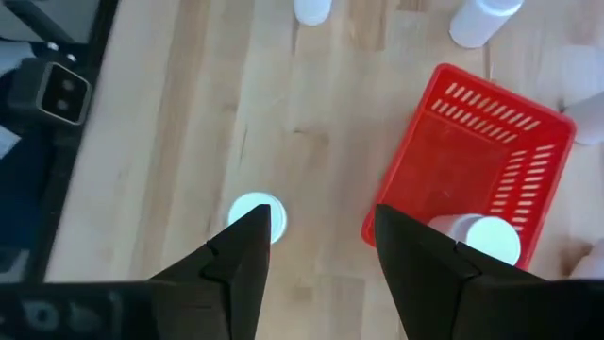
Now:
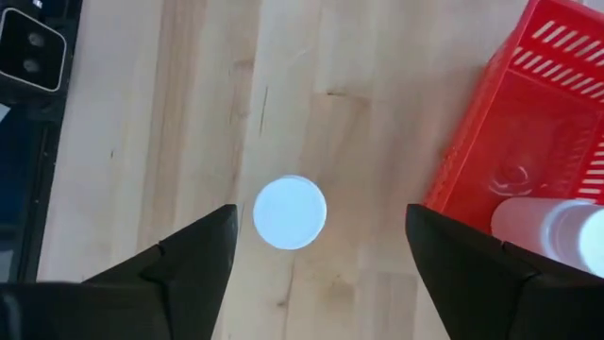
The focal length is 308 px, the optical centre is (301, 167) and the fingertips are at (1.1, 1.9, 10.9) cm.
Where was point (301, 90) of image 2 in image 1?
[274, 128]
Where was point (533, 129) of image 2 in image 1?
[451, 159]
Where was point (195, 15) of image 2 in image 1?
[193, 68]
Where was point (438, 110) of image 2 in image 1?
[381, 145]
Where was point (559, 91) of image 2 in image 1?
[473, 132]
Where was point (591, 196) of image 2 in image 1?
[498, 214]
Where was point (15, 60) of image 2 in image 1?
[52, 101]
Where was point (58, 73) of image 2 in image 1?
[80, 109]
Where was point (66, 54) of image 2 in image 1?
[88, 95]
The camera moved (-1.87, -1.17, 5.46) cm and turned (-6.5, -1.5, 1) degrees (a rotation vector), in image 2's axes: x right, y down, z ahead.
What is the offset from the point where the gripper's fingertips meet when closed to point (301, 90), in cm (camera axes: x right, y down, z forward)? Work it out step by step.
Same point in image 1: (274, 128)
Lens distortion: small
Corrected for the turn = (274, 128) rotated by (6.5, 1.5, -1) degrees = (281, 92)
Disparity in x = 281 - 301 = -20 px
Pixels from centre = 281 - 301 = -20 px
Depth = (focal length × move right - pixels from centre × move ahead) / disparity = (308 × (-1.87) - (-20) × 5.46) / (-20) = (-575.96 - (-109.2)) / (-20) = -466.76 / (-20) = 23.3 cm
Right of the camera = (x - centre x) × depth / focal length = (301 - 301) × 23.3 / 308 = 0.0 cm
Down from the camera = (y - centre y) × depth / focal length = (90 - 167) × 23.3 / 308 = -5.8 cm
From the fingertips = (right, down, depth) - fingertips = (0.0, -5.8, 23.3) - (1.1, 1.9, 10.9) = (-1.1, -7.7, 12.4) cm
Between the fingers? no
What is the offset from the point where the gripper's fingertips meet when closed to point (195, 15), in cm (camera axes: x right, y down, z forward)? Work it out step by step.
Same point in image 1: (193, 68)
Lens distortion: small
Corrected for the turn = (193, 68) rotated by (6.5, 1.5, -1) degrees = (195, 31)
Disparity in y = 31 - 15 = 16 px
Pixels from centre = 31 - 167 = -136 px
Depth = (focal length × move down - pixels from centre × move ahead) / disparity = (308 × (-1.17) - (-136) × 5.46) / 16 = (-360.36 - (-742.56)) / 16 = 382.2 / 16 = 23.9 cm
Right of the camera = (x - centre x) × depth / focal length = (195 - 301) × 23.9 / 308 = -8.2 cm
Down from the camera = (y - centre y) × depth / focal length = (15 - 167) × 23.9 / 308 = -11.8 cm
From the fingertips = (right, down, depth) - fingertips = (-8.2, -11.8, 23.9) - (1.1, 1.9, 10.9) = (-9.3, -13.7, 13.0) cm
Between the fingers? no
